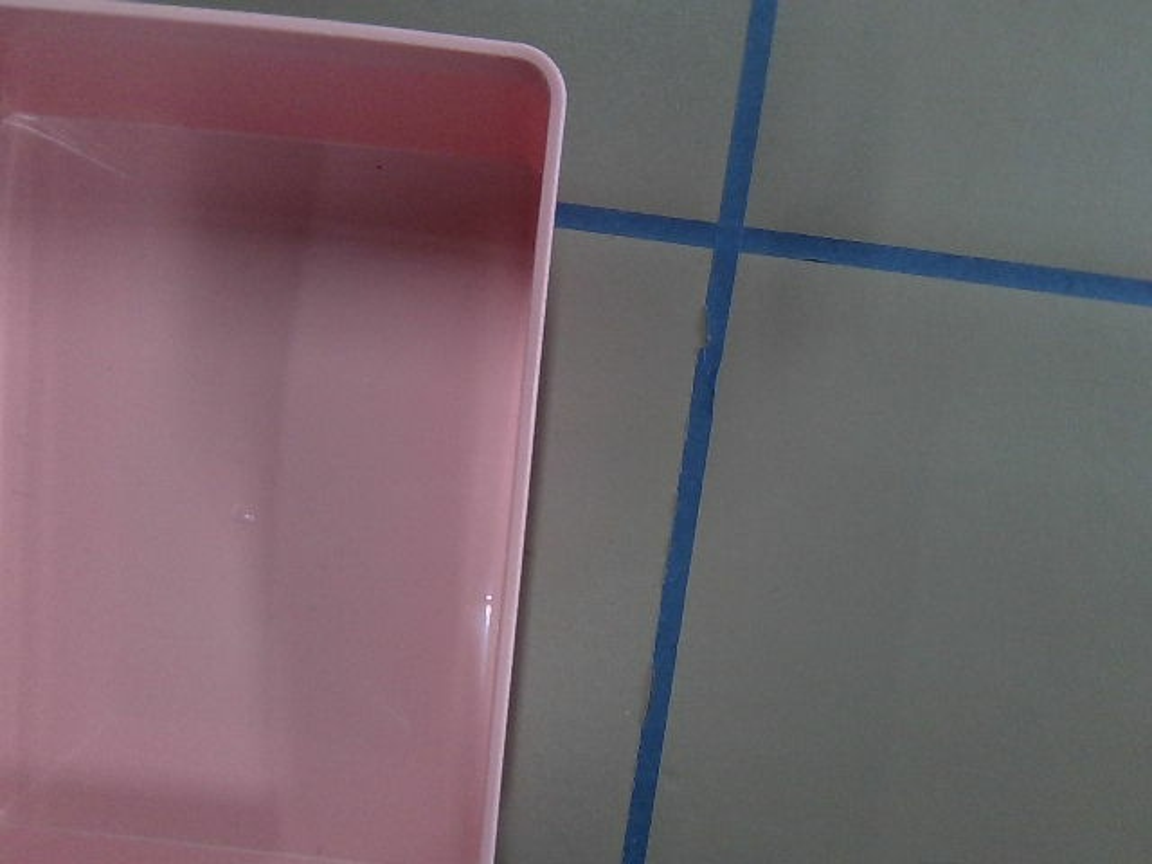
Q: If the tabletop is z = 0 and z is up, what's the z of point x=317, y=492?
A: 0.0cm
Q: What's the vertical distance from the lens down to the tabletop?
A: 34.3cm
